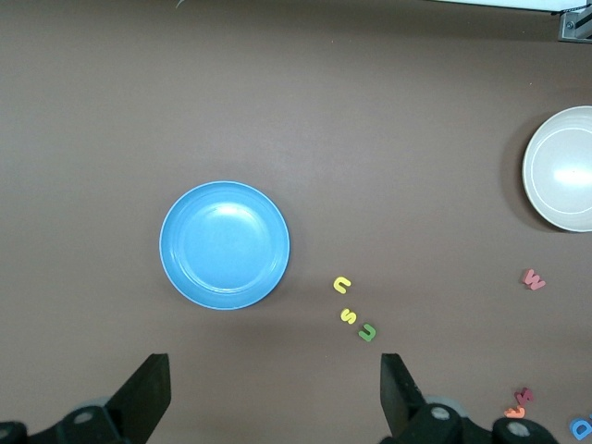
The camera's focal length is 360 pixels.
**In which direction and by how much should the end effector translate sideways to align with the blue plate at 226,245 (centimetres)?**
Left 10.5 cm

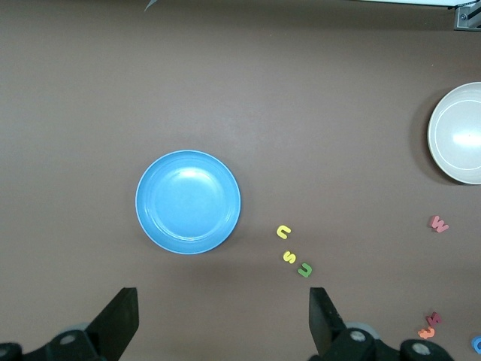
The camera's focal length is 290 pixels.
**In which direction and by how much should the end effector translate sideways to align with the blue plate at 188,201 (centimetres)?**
Left 9.7 cm

